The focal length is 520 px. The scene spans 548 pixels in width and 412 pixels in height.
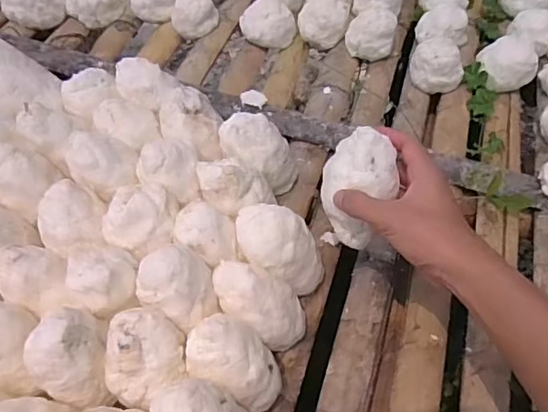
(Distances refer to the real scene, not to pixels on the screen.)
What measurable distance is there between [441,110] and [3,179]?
0.525 meters

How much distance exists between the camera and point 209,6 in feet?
2.526

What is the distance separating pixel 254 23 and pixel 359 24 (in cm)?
14.9

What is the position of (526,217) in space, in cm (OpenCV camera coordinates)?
(29.5, 1.4, 60.8)

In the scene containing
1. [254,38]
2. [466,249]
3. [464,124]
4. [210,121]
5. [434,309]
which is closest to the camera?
[466,249]

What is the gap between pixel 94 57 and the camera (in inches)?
28.46

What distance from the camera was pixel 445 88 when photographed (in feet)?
2.253

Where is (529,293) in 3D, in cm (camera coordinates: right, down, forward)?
(17.7, 6.1, 36.2)

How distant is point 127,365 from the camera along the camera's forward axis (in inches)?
16.09

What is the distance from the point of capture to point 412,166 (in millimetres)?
458

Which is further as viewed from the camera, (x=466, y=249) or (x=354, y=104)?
(x=354, y=104)

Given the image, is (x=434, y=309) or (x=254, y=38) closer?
(x=434, y=309)

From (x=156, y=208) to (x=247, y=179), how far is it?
0.304 ft

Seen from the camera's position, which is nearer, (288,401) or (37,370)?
(37,370)

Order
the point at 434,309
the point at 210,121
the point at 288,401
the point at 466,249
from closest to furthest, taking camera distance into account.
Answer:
the point at 466,249 → the point at 288,401 → the point at 434,309 → the point at 210,121

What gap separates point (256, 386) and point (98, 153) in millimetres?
277

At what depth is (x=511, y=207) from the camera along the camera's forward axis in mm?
590

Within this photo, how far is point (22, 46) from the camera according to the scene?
2.383 feet

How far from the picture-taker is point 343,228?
49.1 centimetres

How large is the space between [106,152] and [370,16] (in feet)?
1.351

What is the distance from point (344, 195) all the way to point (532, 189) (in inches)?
10.66

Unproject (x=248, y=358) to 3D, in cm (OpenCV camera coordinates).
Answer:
(-2.0, 12.3, 42.4)

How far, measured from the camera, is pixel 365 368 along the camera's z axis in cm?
49.0
